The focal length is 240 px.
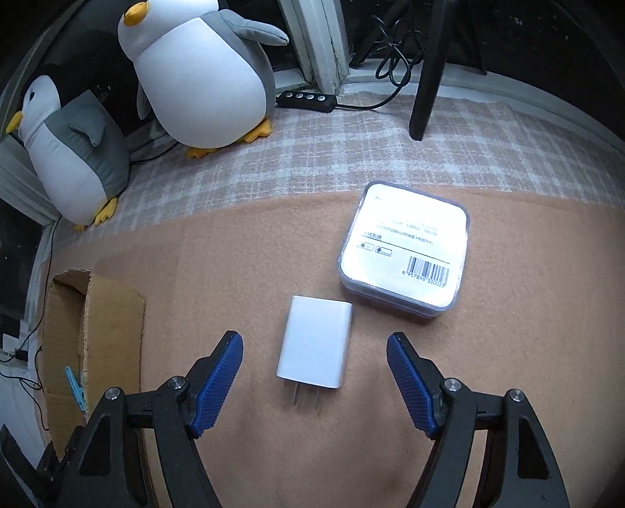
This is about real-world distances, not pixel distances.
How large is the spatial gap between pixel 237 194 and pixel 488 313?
0.22m

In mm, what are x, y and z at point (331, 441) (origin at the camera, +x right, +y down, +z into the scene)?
(11, 105, 121)

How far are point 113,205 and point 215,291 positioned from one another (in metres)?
0.26

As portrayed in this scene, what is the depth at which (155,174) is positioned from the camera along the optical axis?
248mm

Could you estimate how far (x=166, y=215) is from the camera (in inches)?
8.38

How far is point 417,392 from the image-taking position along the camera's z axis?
0.07 meters

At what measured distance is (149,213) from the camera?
223 millimetres

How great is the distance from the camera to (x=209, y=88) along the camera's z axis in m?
0.15

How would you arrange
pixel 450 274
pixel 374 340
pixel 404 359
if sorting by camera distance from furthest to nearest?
1. pixel 374 340
2. pixel 450 274
3. pixel 404 359

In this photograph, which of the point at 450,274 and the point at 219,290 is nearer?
the point at 450,274

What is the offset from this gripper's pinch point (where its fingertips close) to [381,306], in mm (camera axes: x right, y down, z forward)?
(40, -15, 13)

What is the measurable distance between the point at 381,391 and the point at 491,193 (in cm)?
17.0

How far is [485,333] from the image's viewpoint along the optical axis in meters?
0.12

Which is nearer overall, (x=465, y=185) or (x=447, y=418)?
(x=447, y=418)

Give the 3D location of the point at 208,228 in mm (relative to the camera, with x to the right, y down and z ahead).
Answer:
(-89, -37, 190)

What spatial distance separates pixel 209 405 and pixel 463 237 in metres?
0.15

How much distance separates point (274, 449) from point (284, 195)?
0.19m

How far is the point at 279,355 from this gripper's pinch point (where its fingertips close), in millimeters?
33

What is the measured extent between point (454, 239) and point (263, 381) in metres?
0.14

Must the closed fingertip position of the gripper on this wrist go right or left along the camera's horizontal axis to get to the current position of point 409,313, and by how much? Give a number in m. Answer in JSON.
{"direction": "right", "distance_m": 0.057}

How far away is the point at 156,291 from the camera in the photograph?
18.3cm

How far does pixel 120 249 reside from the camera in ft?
0.71

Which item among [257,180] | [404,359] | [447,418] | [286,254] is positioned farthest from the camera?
[257,180]

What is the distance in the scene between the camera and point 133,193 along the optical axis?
24.9 cm

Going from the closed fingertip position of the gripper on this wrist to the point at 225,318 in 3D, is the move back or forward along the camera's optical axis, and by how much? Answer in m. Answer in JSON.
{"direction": "forward", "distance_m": 0.032}

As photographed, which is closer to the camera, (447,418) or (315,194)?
(447,418)

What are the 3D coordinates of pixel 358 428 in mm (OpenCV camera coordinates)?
(27, 94, 121)
